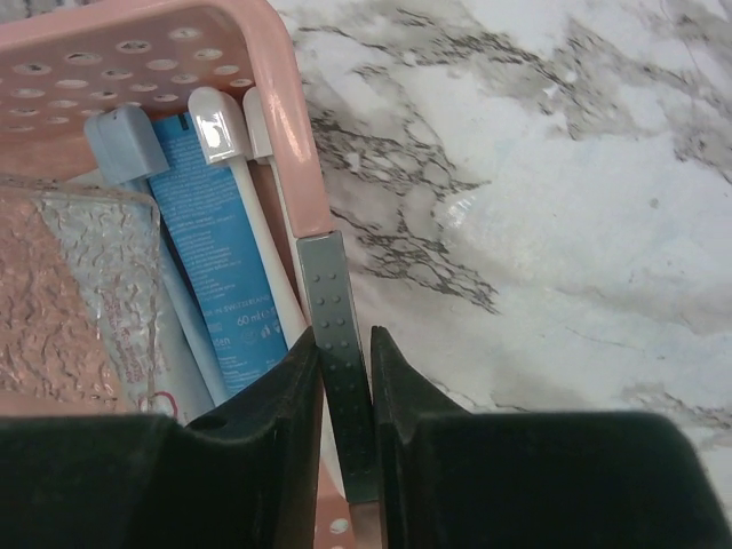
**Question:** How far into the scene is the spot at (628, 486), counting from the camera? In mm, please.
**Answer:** 30 mm

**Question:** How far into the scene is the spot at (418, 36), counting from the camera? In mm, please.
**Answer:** 181 mm

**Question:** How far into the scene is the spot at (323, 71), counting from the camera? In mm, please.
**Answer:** 185 mm

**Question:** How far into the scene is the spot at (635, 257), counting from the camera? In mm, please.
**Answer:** 197 mm

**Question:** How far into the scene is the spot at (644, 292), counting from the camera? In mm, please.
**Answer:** 199 mm

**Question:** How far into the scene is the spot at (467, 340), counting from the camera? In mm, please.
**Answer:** 207 mm

